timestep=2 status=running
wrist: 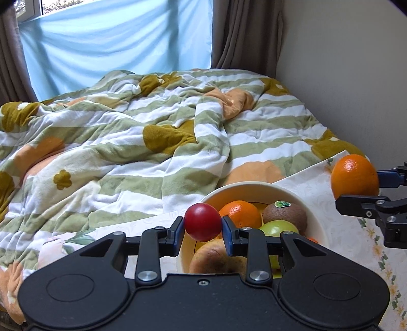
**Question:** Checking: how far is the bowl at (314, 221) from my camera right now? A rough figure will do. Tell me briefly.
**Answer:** 0.22m or so.

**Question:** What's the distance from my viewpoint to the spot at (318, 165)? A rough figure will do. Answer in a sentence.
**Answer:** The spot at (318, 165) sits about 0.33m away.

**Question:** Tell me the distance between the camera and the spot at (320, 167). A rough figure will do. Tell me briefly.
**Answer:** Around 0.33m.

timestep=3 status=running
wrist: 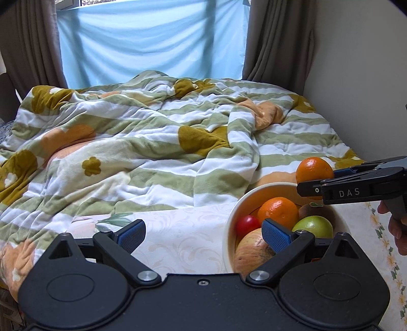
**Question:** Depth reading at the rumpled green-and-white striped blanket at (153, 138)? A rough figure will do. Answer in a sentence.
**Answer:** It's 0.59m away.

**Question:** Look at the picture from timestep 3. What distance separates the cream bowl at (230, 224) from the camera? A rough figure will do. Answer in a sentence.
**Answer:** It's roughly 0.22m from the lens.

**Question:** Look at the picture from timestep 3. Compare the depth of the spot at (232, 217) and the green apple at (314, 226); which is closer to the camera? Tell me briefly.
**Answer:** The green apple at (314, 226), by the look of it.

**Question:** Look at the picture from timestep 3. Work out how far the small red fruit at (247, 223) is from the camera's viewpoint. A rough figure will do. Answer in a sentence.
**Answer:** It's 0.22m away.

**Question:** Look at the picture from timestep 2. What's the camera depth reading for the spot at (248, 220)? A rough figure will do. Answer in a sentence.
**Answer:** Its depth is about 0.20m.

